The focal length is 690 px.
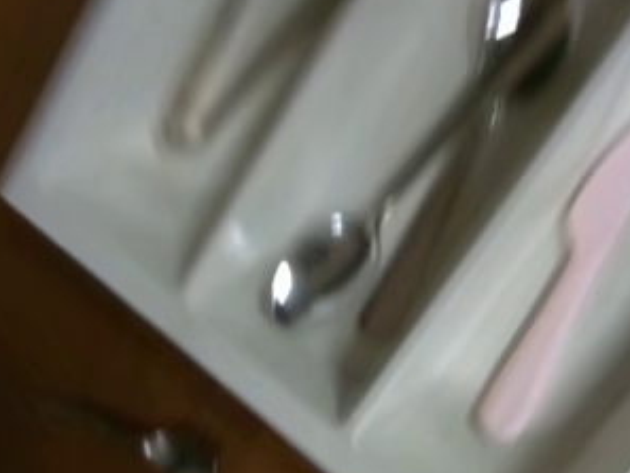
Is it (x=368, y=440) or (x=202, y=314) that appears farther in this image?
(x=202, y=314)

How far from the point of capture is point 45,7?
41.3cm

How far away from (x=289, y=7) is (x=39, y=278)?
21.5 centimetres

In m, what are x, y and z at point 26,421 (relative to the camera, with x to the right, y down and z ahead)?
(-0.175, 0.113, 0.426)

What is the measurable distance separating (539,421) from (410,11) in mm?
200

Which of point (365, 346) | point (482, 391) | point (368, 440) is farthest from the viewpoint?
point (365, 346)

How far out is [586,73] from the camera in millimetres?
301

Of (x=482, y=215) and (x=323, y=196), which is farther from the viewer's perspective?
(x=323, y=196)

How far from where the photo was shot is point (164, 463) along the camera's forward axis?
1.272 feet

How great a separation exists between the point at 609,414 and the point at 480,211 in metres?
0.109

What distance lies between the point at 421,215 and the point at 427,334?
0.068 metres

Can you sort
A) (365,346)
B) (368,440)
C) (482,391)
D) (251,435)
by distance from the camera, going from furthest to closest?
(251,435) > (365,346) > (482,391) > (368,440)

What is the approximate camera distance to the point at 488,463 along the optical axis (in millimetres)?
317

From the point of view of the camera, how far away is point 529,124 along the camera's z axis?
1.019ft

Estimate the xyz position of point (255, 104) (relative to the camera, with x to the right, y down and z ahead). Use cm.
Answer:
(-2.9, -6.6, 35.9)

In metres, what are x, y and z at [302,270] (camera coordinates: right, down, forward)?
(-0.006, 0.017, 0.346)

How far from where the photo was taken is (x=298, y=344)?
1.117ft

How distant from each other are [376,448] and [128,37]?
0.229 meters

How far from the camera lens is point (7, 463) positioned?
1.418 feet

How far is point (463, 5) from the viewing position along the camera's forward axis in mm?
322

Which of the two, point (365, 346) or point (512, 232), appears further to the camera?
point (365, 346)

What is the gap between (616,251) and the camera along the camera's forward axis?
0.297 metres

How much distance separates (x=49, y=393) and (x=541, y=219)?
0.301 m
